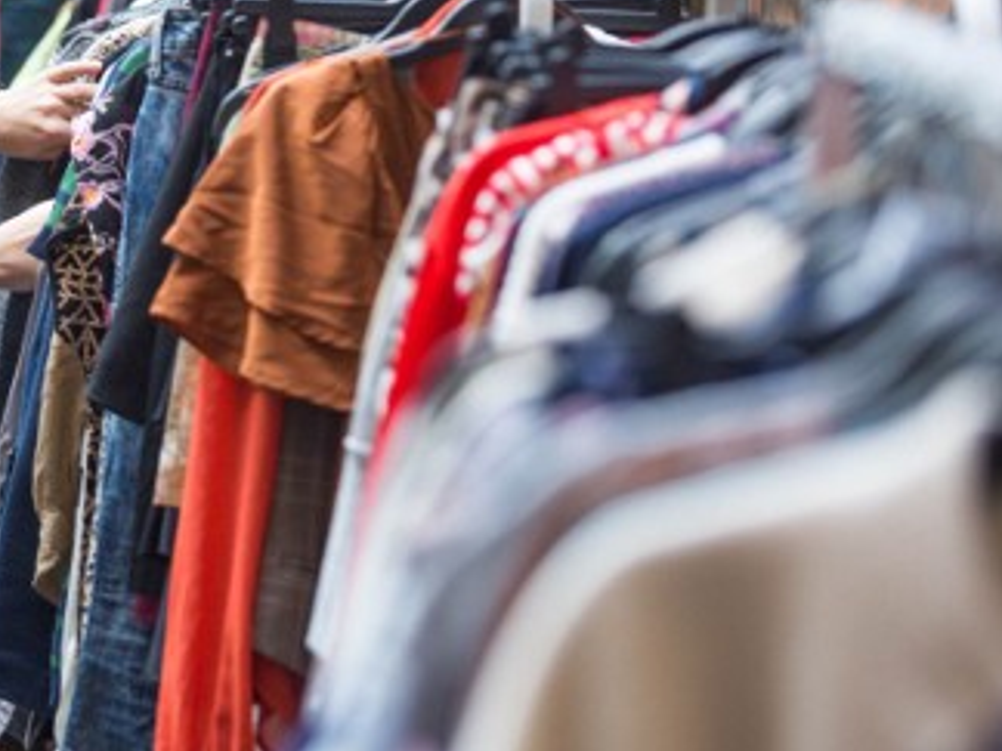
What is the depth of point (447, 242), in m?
4.824
